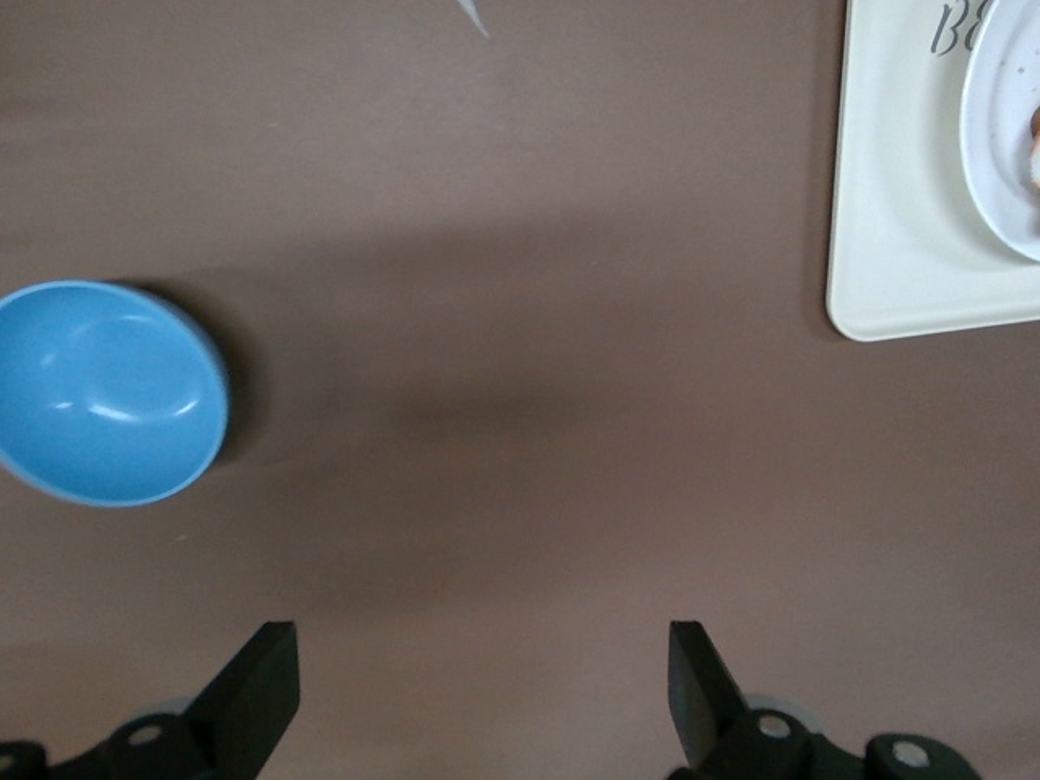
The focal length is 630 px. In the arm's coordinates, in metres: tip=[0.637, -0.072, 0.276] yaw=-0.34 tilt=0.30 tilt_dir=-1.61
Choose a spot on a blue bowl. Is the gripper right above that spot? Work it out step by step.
Blue bowl: at (114, 382)
Where the gripper would land: (470, 338)
Offset right in the image ~ -0.224 m
Offset up in the image ~ -0.012 m
Image right, in the arm's axes = (cos(yaw), sin(yaw)) = (cos(-0.34), sin(-0.34)) = (0.943, -0.333)
Image up, in the arm's axes = (-sin(yaw), cos(yaw)) = (0.333, 0.943)
Move = offset right * image right + offset up * image up = -0.224 * (0.943, -0.333) + (-0.012) * (0.333, 0.943) = (-0.215, 0.063) m
New position = tip + move = (0.637, -0.072) + (-0.215, 0.063) = (0.422, -0.009) m
Length of the move = sqrt((-0.215)**2 + 0.063**2) = 0.224 m
Lined up (within 0.02 m)? 0.224 >= 0.02, so no
